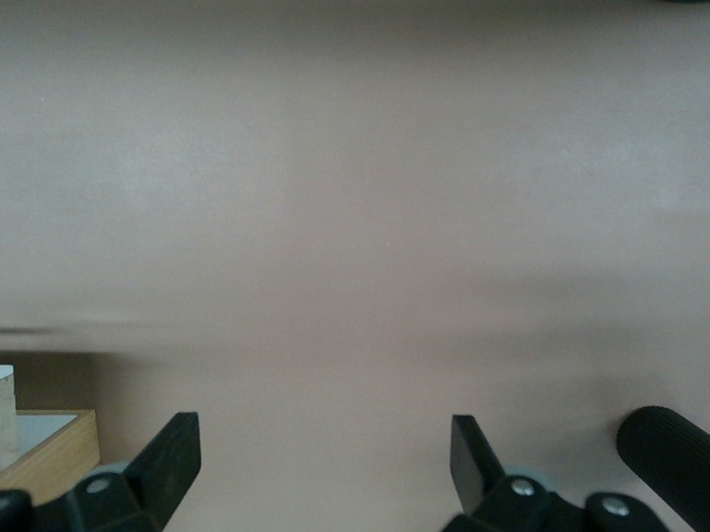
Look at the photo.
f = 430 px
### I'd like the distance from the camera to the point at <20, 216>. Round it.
53 cm

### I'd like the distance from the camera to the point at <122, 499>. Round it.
10 cm

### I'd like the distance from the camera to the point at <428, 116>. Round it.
51 cm

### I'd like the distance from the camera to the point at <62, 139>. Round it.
52 cm

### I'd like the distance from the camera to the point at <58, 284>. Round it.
55 cm

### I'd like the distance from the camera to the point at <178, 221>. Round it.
53 cm

